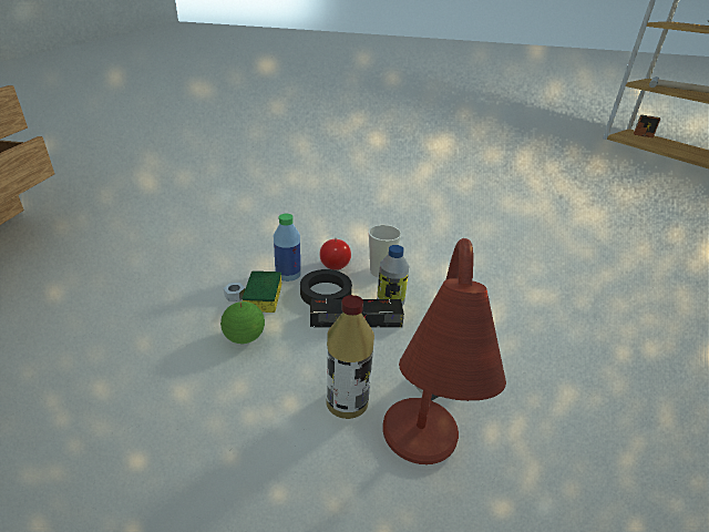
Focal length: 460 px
Looking through the camera, point [339, 416] is about 731 mm away.
Measured point to point, the nut seen at [234, 292] and the bottle seen at [393, 275] are 331 mm apart.
The nut seen at [234, 292] is at a depth of 960 mm.
The distance from the camera to the box seen at [372, 313] is 898 mm.
The range from the camera to the sponge seen at [264, 289] is 947 mm.
For the bottle seen at [393, 275] versus point [503, 134], the deeper object is point [503, 134].
